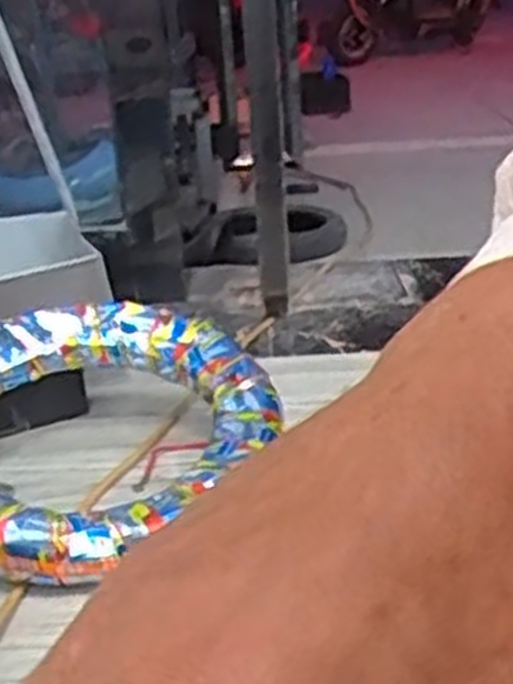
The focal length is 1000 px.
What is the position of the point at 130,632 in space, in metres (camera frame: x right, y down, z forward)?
(-0.019, 0.044, 0.151)

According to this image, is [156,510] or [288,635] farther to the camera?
[156,510]

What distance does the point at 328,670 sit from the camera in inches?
5.47

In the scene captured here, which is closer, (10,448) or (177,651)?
(177,651)

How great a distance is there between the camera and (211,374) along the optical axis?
3.531ft

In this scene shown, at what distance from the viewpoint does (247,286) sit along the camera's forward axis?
64.13 inches

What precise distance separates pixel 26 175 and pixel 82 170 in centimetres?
14.6

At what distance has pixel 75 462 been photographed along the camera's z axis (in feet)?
3.71

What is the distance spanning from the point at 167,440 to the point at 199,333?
14.4 centimetres

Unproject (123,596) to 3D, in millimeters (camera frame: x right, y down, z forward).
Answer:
(-21, 41, 160)

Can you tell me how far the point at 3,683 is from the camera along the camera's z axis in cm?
80.9

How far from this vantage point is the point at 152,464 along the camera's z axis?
3.611 ft

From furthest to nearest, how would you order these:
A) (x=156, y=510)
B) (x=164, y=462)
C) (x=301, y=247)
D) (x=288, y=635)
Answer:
(x=301, y=247)
(x=164, y=462)
(x=156, y=510)
(x=288, y=635)

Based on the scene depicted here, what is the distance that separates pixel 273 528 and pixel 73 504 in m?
0.93

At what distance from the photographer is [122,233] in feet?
5.14

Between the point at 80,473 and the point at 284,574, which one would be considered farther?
the point at 80,473

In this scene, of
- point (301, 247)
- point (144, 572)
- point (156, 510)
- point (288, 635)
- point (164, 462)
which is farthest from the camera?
point (301, 247)

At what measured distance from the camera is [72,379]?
1.25m

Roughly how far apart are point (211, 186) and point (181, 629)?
2.79 m

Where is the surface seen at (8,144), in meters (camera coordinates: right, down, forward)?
(-0.603, -0.483, 2.472)

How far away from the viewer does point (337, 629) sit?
0.14 metres

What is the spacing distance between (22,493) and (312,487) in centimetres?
95.0

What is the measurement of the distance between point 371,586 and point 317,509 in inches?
0.72
